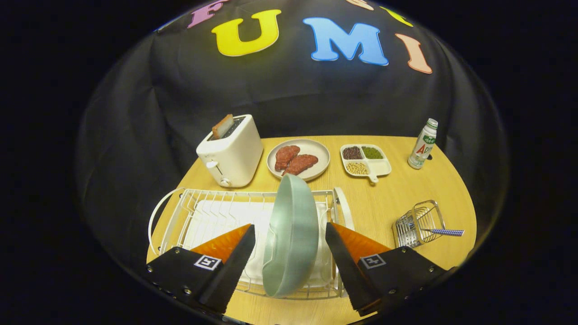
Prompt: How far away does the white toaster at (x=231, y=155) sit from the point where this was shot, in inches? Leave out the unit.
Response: 13.5

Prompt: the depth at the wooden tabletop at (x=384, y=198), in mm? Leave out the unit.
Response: 324

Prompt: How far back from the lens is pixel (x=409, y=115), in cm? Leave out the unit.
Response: 52.5

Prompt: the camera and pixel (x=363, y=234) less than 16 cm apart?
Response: No.

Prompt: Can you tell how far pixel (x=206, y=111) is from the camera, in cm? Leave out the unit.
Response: 58.3

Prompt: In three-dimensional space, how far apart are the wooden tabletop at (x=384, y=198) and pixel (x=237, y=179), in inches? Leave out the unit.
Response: 15.7

